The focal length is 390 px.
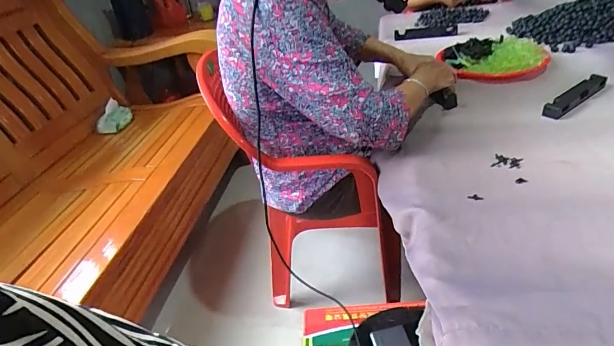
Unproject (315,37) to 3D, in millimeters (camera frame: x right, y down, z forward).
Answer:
(14, -219, 628)

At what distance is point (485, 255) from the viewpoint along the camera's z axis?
0.488m

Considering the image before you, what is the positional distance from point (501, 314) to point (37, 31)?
6.127ft

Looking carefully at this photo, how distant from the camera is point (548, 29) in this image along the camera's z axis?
1.106 m

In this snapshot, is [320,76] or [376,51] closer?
[320,76]

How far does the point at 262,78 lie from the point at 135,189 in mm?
740

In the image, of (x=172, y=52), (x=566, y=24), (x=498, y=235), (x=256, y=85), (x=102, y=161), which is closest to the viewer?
(x=498, y=235)

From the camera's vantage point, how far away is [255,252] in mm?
1699

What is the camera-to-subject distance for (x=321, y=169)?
32.85 inches

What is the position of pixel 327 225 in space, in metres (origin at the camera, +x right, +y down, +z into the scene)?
(0.050, 0.130, 0.959)

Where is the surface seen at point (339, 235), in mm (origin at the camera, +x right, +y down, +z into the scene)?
(111, 216, 1341)

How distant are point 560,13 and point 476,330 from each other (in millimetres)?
1097

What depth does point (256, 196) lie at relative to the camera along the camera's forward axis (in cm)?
173.1

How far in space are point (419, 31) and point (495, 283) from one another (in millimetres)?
1172

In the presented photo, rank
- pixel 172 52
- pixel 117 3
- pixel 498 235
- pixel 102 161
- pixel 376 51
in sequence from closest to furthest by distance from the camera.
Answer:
pixel 498 235, pixel 376 51, pixel 102 161, pixel 172 52, pixel 117 3

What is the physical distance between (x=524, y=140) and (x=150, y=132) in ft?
4.911

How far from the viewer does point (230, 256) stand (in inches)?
68.67

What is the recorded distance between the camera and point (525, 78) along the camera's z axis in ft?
2.937

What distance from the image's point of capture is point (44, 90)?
1503 millimetres

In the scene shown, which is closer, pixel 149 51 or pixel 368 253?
pixel 368 253

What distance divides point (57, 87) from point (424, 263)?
1.643 metres

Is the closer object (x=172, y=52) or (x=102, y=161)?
(x=102, y=161)

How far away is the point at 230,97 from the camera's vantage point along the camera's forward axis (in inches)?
30.95
